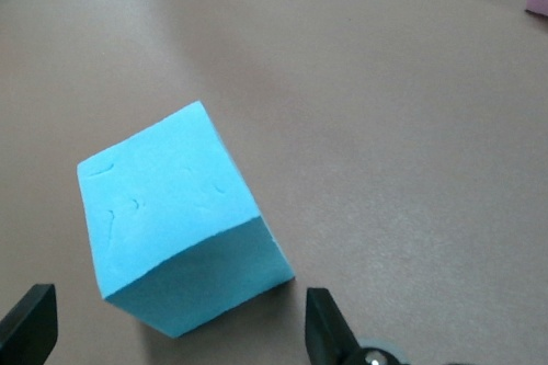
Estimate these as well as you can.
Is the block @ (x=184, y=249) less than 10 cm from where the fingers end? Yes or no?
Yes
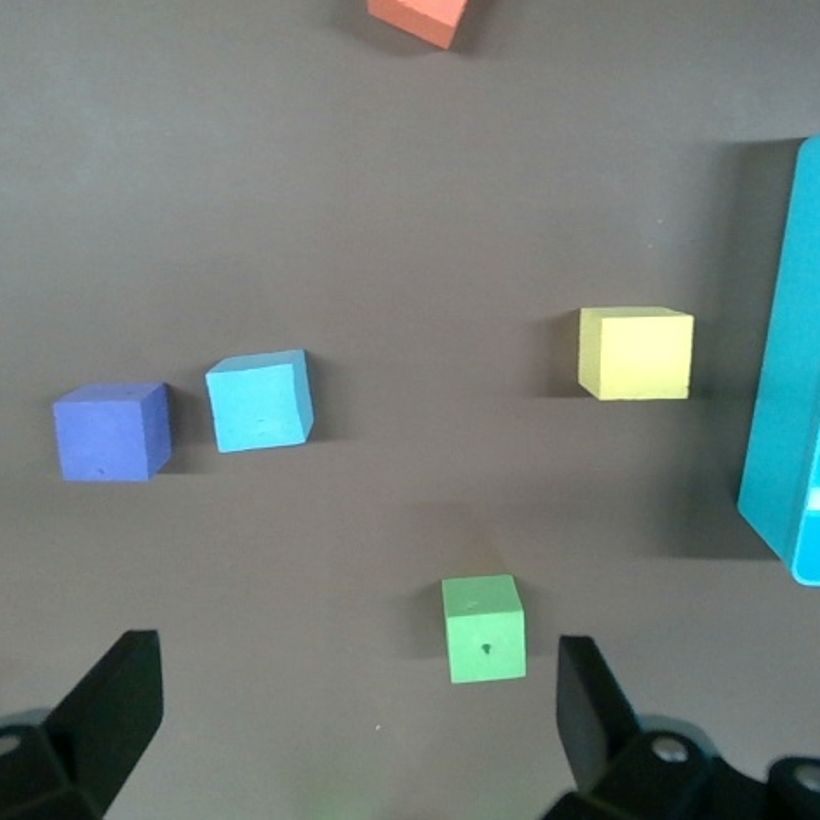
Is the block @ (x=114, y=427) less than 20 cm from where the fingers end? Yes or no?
No
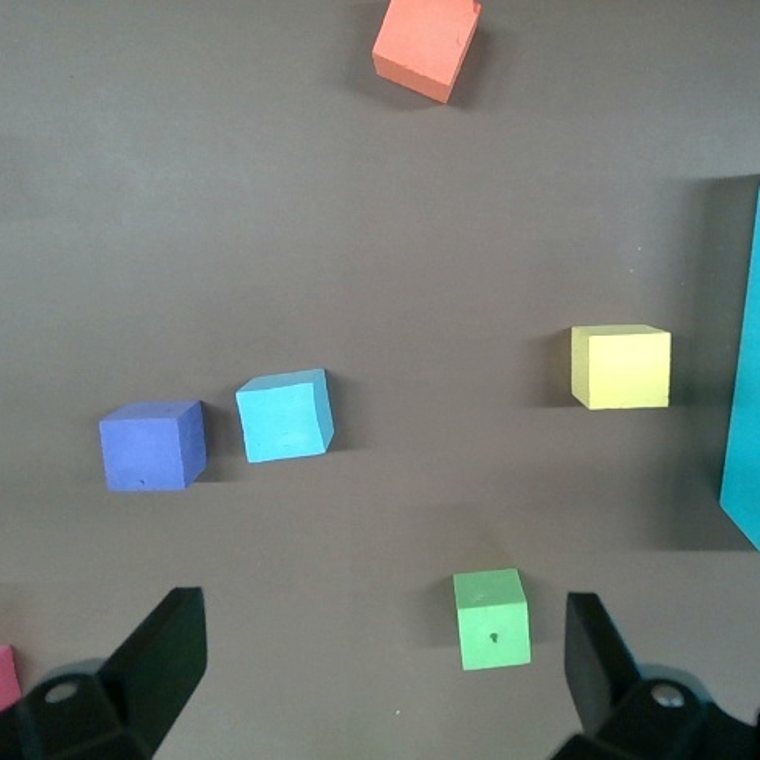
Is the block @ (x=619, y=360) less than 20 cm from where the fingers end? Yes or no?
No
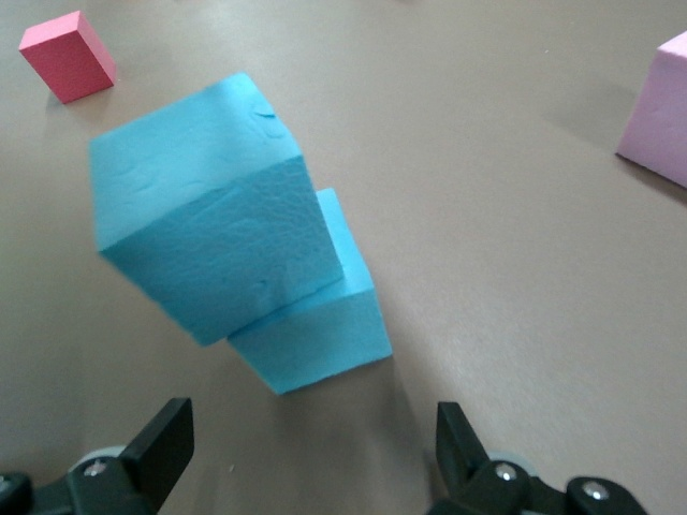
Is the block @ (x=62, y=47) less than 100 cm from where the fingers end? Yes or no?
Yes
